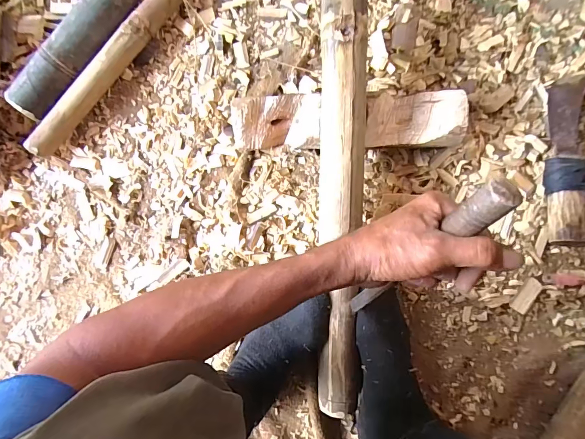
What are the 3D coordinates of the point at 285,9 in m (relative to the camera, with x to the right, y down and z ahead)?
(-0.012, -0.310, 0.518)

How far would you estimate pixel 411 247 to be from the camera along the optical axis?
282 millimetres

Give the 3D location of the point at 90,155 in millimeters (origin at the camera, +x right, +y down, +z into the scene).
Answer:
(-319, -100, 532)

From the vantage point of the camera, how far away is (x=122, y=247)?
530 mm

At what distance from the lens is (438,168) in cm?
50.4

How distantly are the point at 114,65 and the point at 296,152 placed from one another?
0.973ft

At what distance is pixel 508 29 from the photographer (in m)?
0.497

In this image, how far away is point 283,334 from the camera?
45.1cm

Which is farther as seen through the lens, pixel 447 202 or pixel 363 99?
pixel 363 99

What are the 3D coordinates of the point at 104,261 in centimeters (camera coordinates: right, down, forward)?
(-29.6, 6.7, 53.3)

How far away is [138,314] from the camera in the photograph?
26.5cm

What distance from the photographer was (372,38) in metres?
0.505

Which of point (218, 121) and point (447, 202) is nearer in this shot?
point (447, 202)

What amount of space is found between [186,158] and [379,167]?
0.932 ft

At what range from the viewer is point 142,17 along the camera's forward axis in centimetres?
48.3

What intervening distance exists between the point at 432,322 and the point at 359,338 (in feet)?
0.407

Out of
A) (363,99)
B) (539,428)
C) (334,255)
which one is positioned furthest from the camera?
(539,428)

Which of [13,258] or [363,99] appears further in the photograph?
[13,258]

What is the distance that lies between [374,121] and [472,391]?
0.393 meters

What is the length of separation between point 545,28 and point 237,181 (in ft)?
1.537

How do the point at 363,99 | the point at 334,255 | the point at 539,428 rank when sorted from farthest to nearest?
the point at 539,428 > the point at 363,99 > the point at 334,255

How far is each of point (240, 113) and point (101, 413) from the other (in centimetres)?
39.4

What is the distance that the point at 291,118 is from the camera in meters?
0.497
